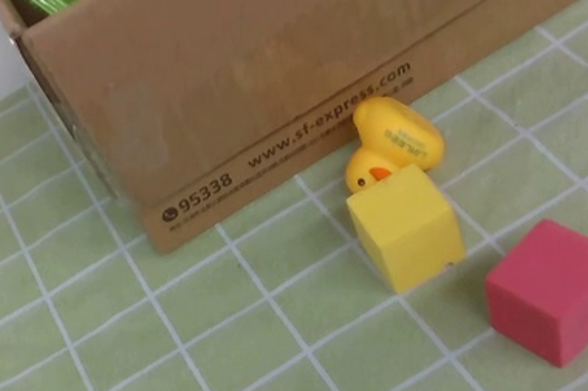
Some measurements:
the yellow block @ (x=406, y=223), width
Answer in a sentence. It's about 0.043 metres across.
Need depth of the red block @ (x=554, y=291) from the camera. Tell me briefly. Close to 0.374 metres.
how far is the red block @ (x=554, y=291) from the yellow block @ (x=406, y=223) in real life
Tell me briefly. About 0.072 metres apart.
